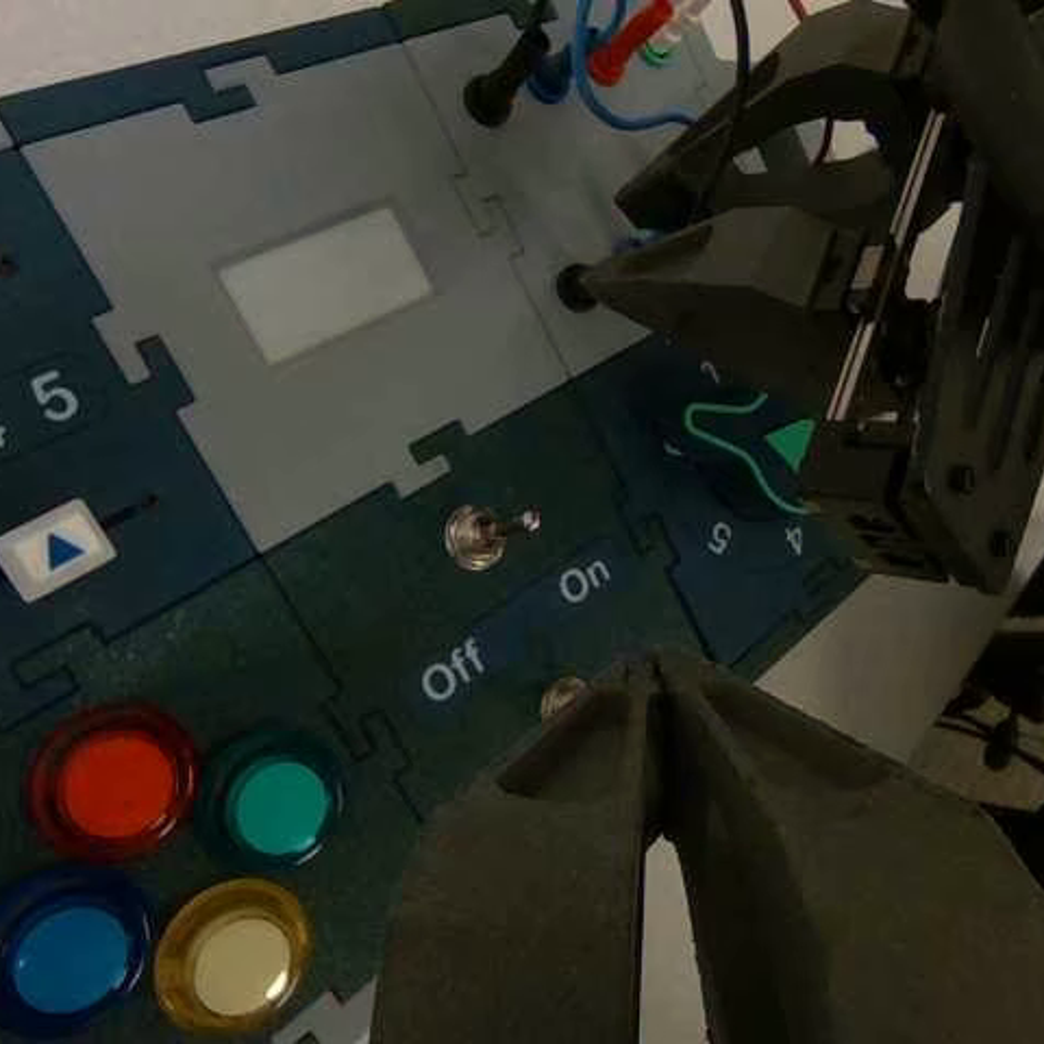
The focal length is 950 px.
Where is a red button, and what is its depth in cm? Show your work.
Position in the image: (116, 760)
Opposite edges: (103, 710), (122, 857)
Apparent size = sqrt((122 - 103)**2 + (857 - 710)**2) = 148 px
Actual size ~ 3.0 cm
Distance from the camera = focal length * actual size / apparent size = 950 * 3.0 / 148 = 19.3 cm
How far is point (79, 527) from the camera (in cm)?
18.4
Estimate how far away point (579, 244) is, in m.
0.273
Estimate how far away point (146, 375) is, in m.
0.207
